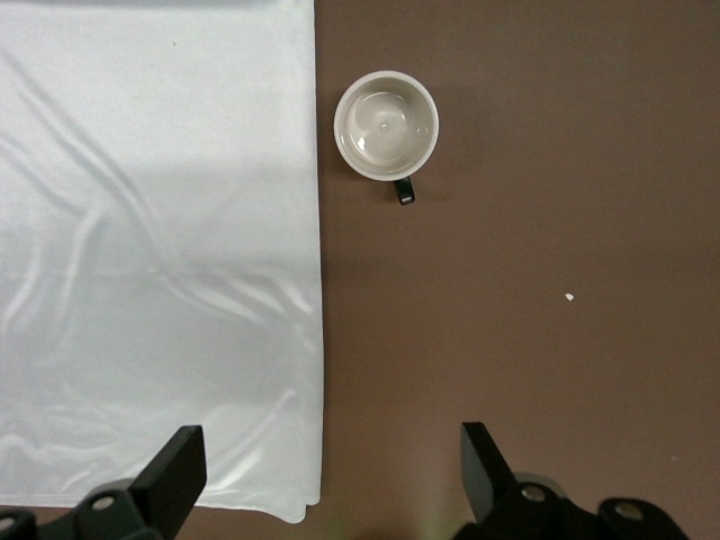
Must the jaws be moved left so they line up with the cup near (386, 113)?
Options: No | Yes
No
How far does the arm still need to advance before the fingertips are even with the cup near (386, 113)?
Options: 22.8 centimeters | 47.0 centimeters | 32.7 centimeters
32.7 centimeters
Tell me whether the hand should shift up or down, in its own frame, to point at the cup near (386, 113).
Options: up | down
up
